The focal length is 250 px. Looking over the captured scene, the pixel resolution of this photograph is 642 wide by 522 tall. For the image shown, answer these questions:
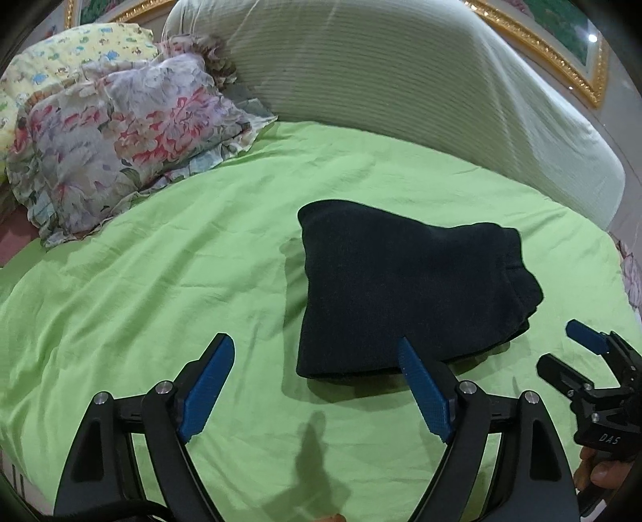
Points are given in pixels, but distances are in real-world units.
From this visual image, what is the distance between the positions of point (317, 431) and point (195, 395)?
0.491ft

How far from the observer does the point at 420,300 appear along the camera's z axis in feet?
0.652

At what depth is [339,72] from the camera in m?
0.377

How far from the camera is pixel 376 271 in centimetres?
20.8

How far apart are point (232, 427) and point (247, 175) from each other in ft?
1.140

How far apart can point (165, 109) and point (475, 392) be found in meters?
0.518

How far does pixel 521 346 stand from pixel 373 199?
0.970 feet

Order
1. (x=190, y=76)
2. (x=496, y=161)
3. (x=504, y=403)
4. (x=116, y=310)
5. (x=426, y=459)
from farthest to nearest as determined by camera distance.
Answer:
(x=496, y=161) > (x=190, y=76) > (x=116, y=310) > (x=426, y=459) > (x=504, y=403)

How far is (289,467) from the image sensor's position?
0.158 metres

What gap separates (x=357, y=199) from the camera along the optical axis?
350 mm

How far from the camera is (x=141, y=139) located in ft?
0.963

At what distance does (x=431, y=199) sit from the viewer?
38.0 cm

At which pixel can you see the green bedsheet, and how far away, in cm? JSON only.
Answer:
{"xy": [161, 289], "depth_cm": 23.7}

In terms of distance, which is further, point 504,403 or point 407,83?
point 407,83

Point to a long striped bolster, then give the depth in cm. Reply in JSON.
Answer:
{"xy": [401, 72], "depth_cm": 33.4}

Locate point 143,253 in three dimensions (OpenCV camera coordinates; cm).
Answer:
(-22.5, -2.2, 26.0)

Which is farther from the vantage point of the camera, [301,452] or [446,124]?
[446,124]

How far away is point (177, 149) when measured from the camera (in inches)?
13.80

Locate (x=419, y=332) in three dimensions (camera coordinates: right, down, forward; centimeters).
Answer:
(8.3, 5.1, 18.5)
